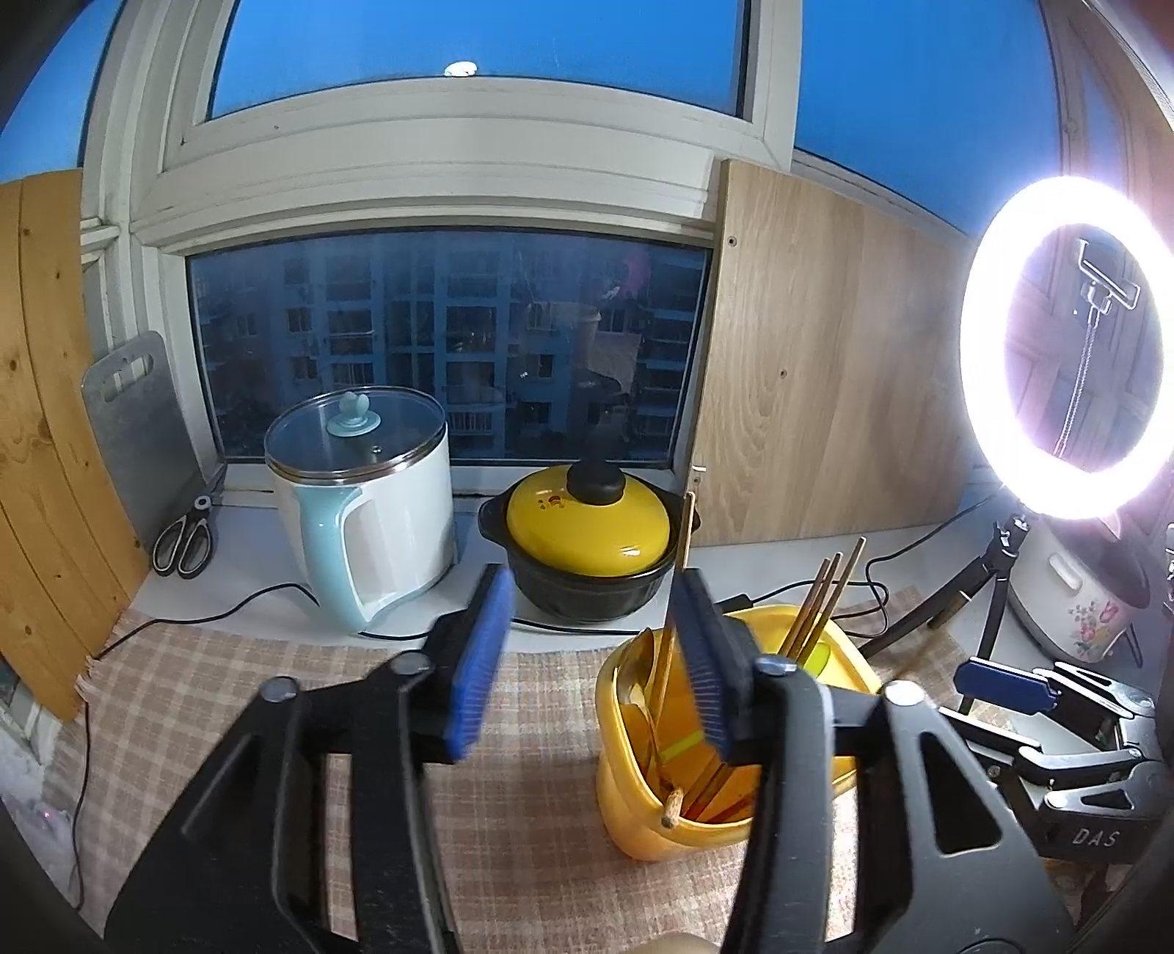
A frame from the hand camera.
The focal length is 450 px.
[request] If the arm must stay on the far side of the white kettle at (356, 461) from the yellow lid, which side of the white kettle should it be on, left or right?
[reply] left
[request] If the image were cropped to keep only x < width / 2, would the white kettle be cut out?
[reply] no
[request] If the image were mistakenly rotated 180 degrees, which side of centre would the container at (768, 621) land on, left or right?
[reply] left
